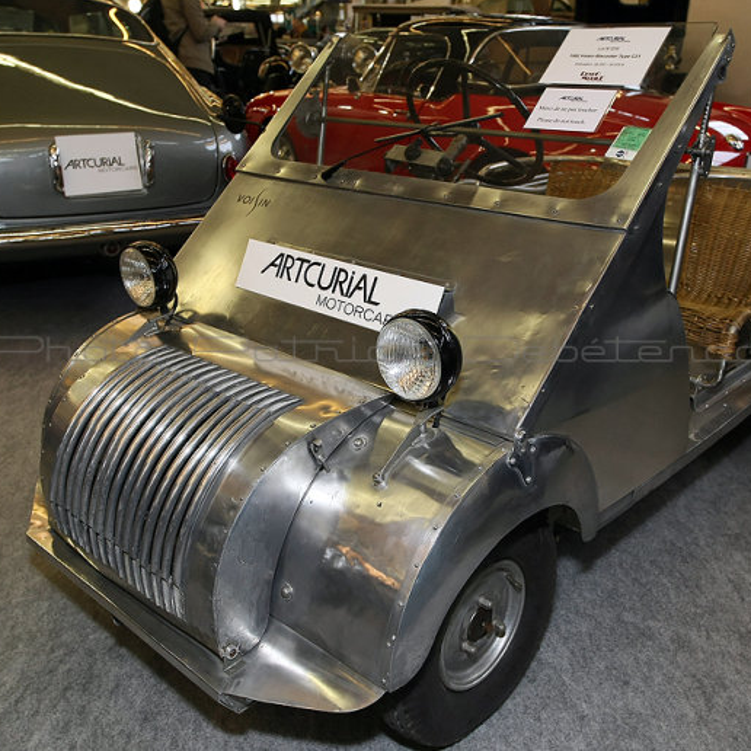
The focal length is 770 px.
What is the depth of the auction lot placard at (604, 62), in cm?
206.6
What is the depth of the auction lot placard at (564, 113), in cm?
204.9
